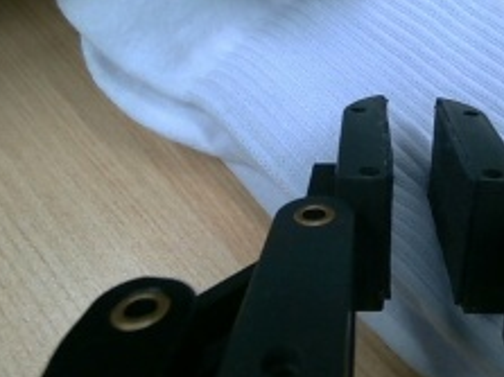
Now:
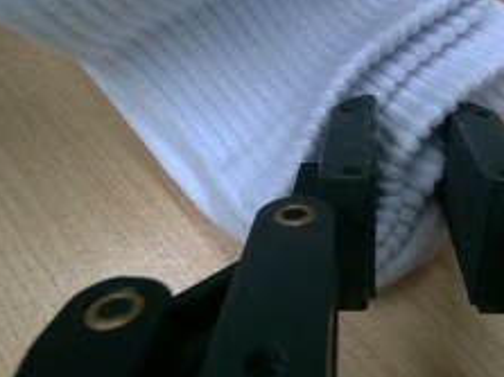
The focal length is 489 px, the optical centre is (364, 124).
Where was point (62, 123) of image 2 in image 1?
[53, 110]
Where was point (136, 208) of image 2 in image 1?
[129, 188]
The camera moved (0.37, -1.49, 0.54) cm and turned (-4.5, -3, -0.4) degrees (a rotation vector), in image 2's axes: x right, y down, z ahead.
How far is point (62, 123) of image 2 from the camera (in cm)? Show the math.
Same point in image 1: (53, 110)
Lens distortion: small
With the camera's turn undone = (53, 110) rotated by (4.5, 3, 0.4) degrees = (87, 70)
Shift in y = 70 - 123 = -53 px
Pixels from centre = 70 - 124 = -54 px
Depth = (focal length · move down - pixels from centre · move ahead) / shift = (489 · (-1.49) - (-54) · 0.54) / (-53) = (-728.61 - (-29.16)) / (-53) = -699.45 / (-53) = 13.2 cm
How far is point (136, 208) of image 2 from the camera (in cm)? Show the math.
Same point in image 1: (129, 188)
Lens distortion: small
With the camera's turn undone = (129, 188) rotated by (4.5, 3, 0.4) degrees = (161, 147)
Shift in y = 147 - 208 = -61 px
Pixels from centre = 147 - 124 = 23 px
Depth = (focal length · move down - pixels from centre · move ahead) / shift = (489 · (-1.49) - 23 · 0.54) / (-61) = (-728.61 - 12.42) / (-61) = -741.03 / (-61) = 12.1 cm
